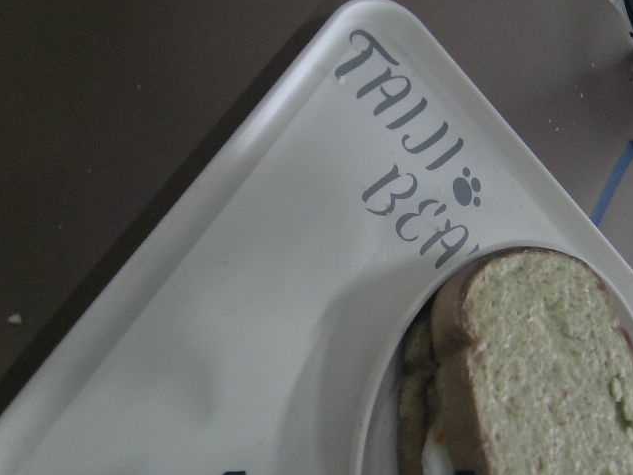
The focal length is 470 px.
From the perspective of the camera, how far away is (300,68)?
20.1cm

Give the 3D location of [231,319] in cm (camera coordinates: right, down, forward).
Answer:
(-3.4, 3.2, 18.4)

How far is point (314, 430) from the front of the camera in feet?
0.64

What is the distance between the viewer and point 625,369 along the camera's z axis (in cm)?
20.4

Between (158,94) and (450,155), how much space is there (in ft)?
0.47

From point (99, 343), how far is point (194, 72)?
0.11 metres

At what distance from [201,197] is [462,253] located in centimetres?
13.5

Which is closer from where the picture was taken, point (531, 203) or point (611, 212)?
point (531, 203)

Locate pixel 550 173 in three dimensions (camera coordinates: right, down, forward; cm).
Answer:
(13.9, -3.8, 27.6)

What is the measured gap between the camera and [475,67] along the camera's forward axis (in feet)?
0.84

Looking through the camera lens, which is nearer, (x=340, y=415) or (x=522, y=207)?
(x=340, y=415)

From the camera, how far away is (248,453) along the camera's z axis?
0.597ft

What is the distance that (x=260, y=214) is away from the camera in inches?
7.58

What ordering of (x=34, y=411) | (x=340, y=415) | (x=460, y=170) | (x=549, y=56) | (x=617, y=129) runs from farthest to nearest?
(x=617, y=129)
(x=549, y=56)
(x=460, y=170)
(x=340, y=415)
(x=34, y=411)

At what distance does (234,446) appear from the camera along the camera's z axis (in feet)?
0.59

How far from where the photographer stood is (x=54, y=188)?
16.2 centimetres

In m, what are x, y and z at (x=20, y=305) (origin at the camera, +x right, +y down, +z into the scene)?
(-0.098, 0.023, 0.154)

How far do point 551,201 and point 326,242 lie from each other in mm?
146

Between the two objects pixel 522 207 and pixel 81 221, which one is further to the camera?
pixel 522 207

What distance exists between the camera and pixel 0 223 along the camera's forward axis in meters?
0.15

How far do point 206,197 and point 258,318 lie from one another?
2.07 inches

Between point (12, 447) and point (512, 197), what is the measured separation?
0.25 metres

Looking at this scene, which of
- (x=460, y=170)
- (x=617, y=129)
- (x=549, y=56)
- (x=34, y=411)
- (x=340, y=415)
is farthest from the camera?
(x=617, y=129)
